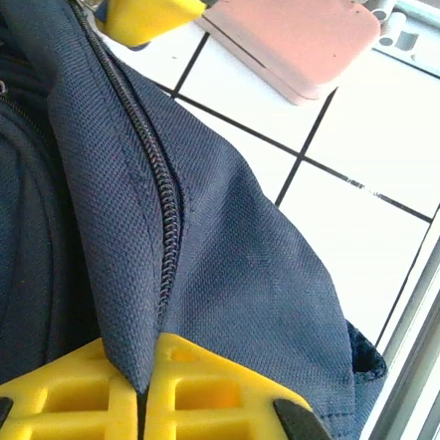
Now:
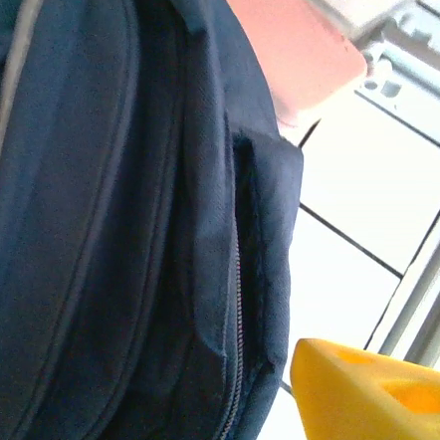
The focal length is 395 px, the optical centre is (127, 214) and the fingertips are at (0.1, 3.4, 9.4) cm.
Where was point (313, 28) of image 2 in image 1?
out of view
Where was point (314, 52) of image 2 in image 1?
[325, 23]
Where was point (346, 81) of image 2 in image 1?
[361, 45]
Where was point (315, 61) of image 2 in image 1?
[327, 32]
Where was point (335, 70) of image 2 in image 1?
[349, 36]
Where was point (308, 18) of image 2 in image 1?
out of view
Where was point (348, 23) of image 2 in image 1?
out of view
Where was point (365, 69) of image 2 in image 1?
[379, 28]
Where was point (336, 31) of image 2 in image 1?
out of view
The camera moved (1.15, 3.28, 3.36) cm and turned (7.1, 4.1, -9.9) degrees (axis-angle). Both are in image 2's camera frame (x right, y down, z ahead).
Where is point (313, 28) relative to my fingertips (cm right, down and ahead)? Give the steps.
Same point in image 1: out of view, so can't triangulate
Depth by eye ≈ 25.7 cm
Right of the camera ≈ 12.2 cm
Down from the camera ≈ -12.3 cm
Offset = (right, down, depth) - fingertips = (12.2, -12.3, 25.7) - (0.1, 3.4, 9.4) = (12.1, -15.7, 16.3) cm
Between the fingers? no
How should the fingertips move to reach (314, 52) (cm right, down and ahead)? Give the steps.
Same point in image 1: (325, 23)
Lens distortion: small
Corrected for the turn = (325, 23) rotated by (-7.1, -4.1, 9.9) degrees = (306, 116)
Disparity in y = 116 - 52 = 64 px
Pixels from centre = 116 - 214 = -98 px
Depth = (focal length × move down - pixels from centre × move ahead) / disparity = (395 × 3.28 - (-98) × 3.36) / 64 = (1295.6 - (-329.28)) / 64 = 1624.88 / 64 = 25.4 cm
Right of the camera ≈ 12.2 cm
Down from the camera ≈ -10.6 cm
Offset = (right, down, depth) - fingertips = (12.2, -10.6, 25.4) - (0.1, 3.4, 9.4) = (12.1, -14.0, 16.0) cm
Between the fingers? no
